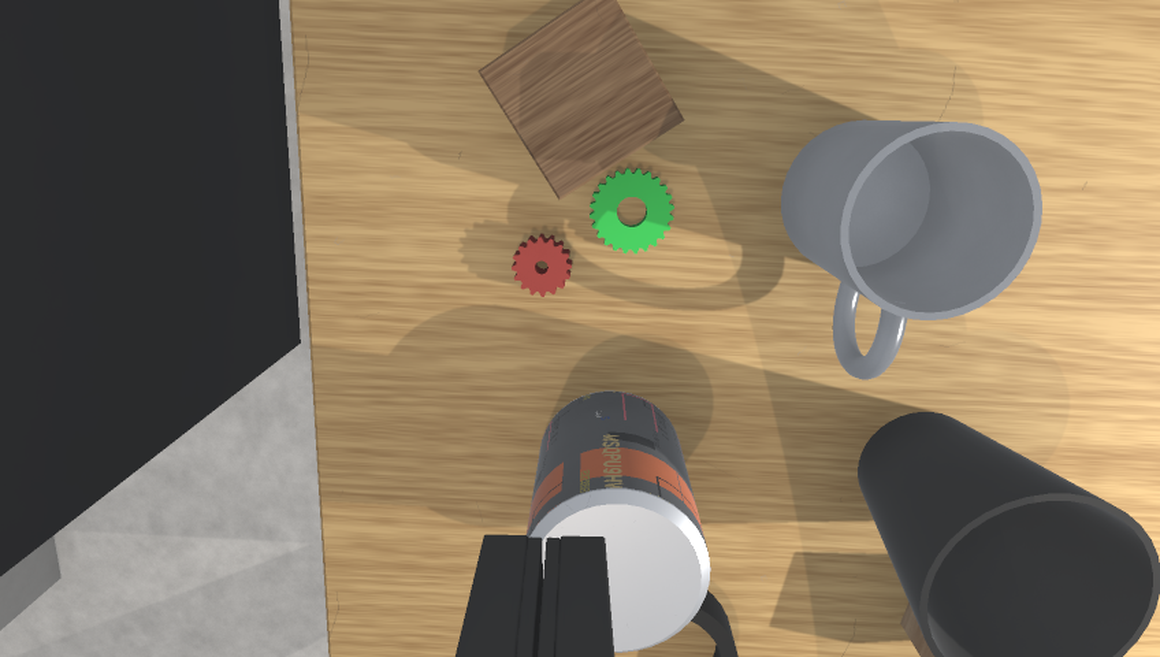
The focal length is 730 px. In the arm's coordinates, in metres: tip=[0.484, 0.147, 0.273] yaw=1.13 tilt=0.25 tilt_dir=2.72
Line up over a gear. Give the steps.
Gear: at (538, 274)
Going straight down, the gripper lands at: (577, 272)
Offset right in the image ~ -0.018 m
Offset up in the image ~ 0.001 m
Image right, in the arm's axes = (cos(yaw), sin(yaw)) = (cos(1.13), sin(1.13)) = (0.427, 0.904)
Image up, in the arm's axes = (-sin(yaw), cos(yaw)) = (-0.904, 0.427)
Move = offset right * image right + offset up * image up = -0.018 * (0.427, 0.904) + 0.001 * (-0.904, 0.427) = (-0.009, -0.016) m
New position = tip + move = (0.484, 0.147) + (-0.009, -0.016) = (0.475, 0.131) m
Length of the move = sqrt((-0.009)**2 + (-0.016)**2) = 0.018 m
Lined up already (within 0.02 m)? 0.018 < 0.02, so yes
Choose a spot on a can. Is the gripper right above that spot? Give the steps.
Can: at (629, 503)
Going straight down, the gripper lands at: (577, 272)
Offset right in the image ~ 0.023 m
Offset up in the image ~ -0.064 m
Image right, in the arm's axes = (cos(yaw), sin(yaw)) = (cos(1.13), sin(1.13)) = (0.427, 0.904)
Image up, in the arm's axes = (-sin(yaw), cos(yaw)) = (-0.904, 0.427)
Move = offset right * image right + offset up * image up = 0.023 * (0.427, 0.904) + (-0.064) * (-0.904, 0.427) = (0.068, -0.007) m
New position = tip + move = (0.484, 0.147) + (0.068, -0.007) = (0.552, 0.140) m
Length of the move = sqrt(0.068**2 + (-0.007)**2) = 0.068 m
Lined up (within 0.02 m)? 0.068 >= 0.02, so no
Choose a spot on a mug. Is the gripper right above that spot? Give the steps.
Mug: at (910, 223)
Going straight down, the gripper lands at: (577, 272)
Offset right in the image ~ 0.158 m
Offset up in the image ~ 0.027 m
Image right, in the arm's axes = (cos(yaw), sin(yaw)) = (cos(1.13), sin(1.13)) = (0.427, 0.904)
Image up, in the arm's axes = (-sin(yaw), cos(yaw)) = (-0.904, 0.427)
Move = offset right * image right + offset up * image up = 0.158 * (0.427, 0.904) + 0.027 * (-0.904, 0.427) = (0.043, 0.154) m
New position = tip + move = (0.484, 0.147) + (0.043, 0.154) = (0.527, 0.301) m
Length of the move = sqrt(0.043**2 + 0.154**2) = 0.160 m
Lined up (within 0.02 m)? 0.160 >= 0.02, so no
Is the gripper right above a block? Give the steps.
Block: at (582, 93)
Going straight down, the gripper lands at: (577, 272)
Offset right in the image ~ 0.001 m
Offset up in the image ~ 0.082 m
Image right, in the arm's axes = (cos(yaw), sin(yaw)) = (cos(1.13), sin(1.13)) = (0.427, 0.904)
Image up, in the arm's axes = (-sin(yaw), cos(yaw)) = (-0.904, 0.427)
Move = offset right * image right + offset up * image up = 0.001 * (0.427, 0.904) + 0.082 * (-0.904, 0.427) = (-0.074, 0.036) m
New position = tip + move = (0.484, 0.147) + (-0.074, 0.036) = (0.410, 0.183) m
Length of the move = sqrt((-0.074)**2 + 0.036**2) = 0.082 m
Lined up (within 0.02 m)? 0.082 >= 0.02, so no
